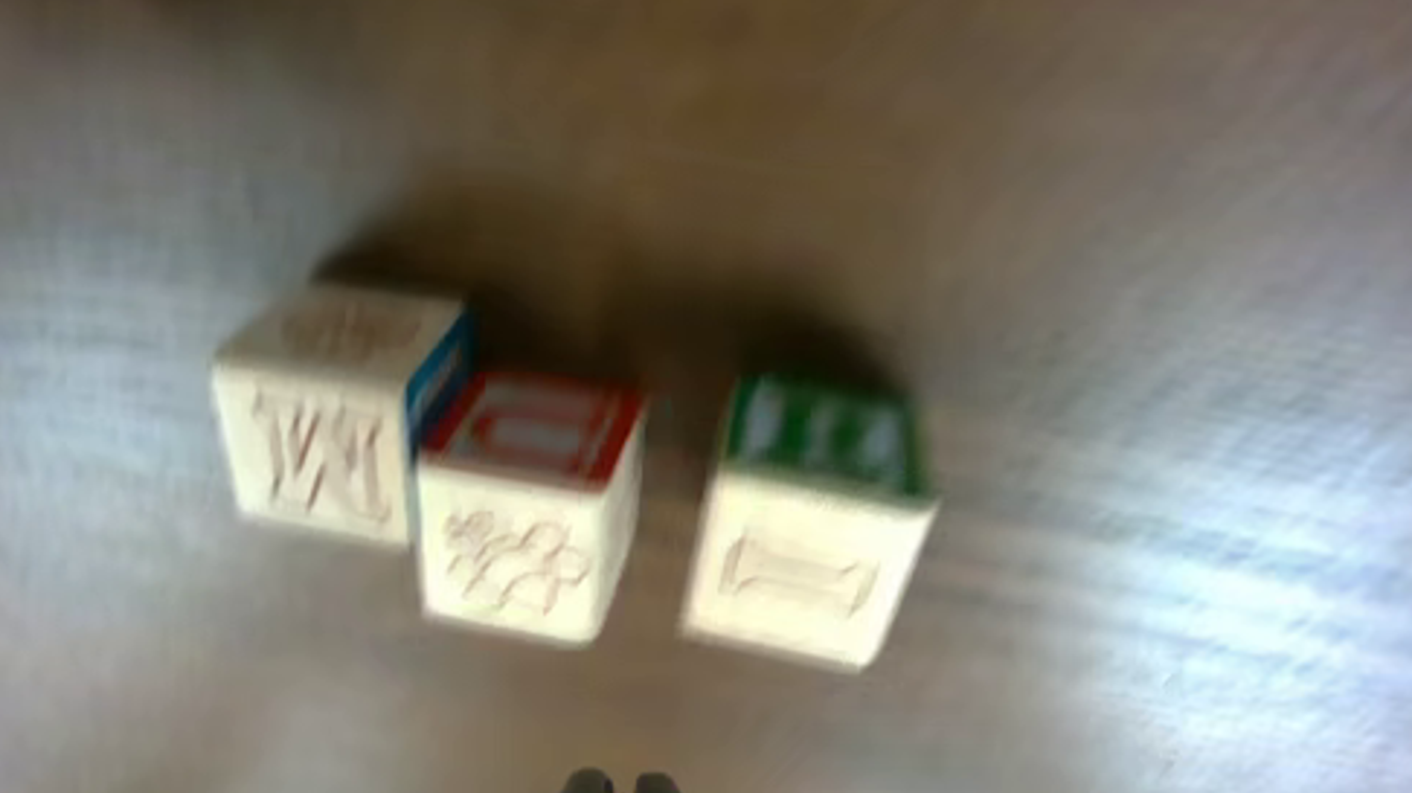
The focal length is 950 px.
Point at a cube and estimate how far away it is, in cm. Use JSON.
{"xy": [820, 492], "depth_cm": 12.7}
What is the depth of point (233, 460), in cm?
14.5
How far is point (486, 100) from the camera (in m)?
0.137
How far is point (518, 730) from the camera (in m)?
0.216
